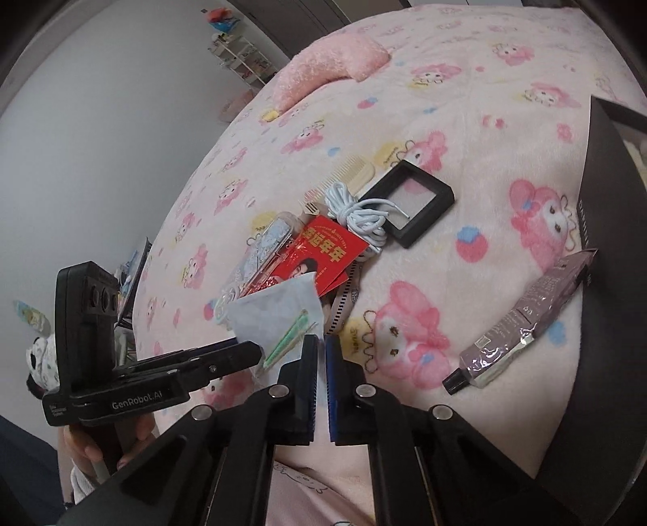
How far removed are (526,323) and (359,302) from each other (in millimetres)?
135

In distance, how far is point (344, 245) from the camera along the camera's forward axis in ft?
0.715

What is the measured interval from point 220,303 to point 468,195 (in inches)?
11.47

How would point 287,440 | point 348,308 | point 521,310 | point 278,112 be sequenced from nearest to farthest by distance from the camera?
1. point 287,440
2. point 521,310
3. point 348,308
4. point 278,112

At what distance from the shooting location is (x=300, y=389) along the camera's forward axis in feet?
0.283

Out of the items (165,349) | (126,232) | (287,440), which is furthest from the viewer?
(126,232)

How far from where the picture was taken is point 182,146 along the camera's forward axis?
1.636 m

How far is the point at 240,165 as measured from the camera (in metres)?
0.487

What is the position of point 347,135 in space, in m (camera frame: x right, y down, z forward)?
(0.039, -0.199, 0.310)

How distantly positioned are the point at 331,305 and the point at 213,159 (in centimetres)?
67.6

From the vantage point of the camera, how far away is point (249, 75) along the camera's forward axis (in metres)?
1.694

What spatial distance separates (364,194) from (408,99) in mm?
198

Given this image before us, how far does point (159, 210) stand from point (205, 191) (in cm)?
154.3

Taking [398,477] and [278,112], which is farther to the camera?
[278,112]

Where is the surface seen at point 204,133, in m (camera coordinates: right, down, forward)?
(-0.993, -1.231, 1.723)

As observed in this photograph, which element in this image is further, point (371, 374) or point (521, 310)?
point (371, 374)

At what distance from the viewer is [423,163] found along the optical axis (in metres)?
0.223

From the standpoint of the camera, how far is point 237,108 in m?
1.630

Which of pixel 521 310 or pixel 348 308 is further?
pixel 348 308

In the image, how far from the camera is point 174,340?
351 mm

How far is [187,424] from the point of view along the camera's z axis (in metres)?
0.060

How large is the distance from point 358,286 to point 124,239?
2051 millimetres

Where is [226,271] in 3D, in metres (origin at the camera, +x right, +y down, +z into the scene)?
(-0.128, -0.007, 0.323)
